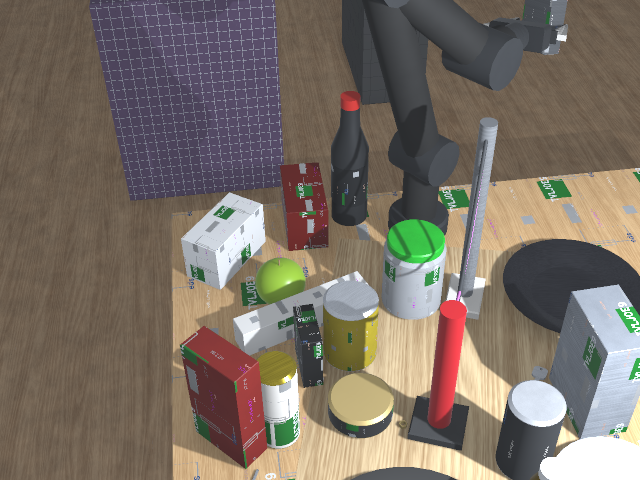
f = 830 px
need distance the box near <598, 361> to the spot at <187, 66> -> 1.69 meters
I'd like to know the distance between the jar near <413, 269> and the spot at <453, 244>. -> 0.22 meters
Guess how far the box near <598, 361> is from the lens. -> 0.97 meters
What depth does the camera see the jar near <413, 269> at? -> 1.14 meters
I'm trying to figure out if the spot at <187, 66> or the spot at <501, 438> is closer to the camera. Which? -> the spot at <501, 438>
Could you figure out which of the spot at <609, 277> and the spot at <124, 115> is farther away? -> the spot at <124, 115>
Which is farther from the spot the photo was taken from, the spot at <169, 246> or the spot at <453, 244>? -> the spot at <169, 246>
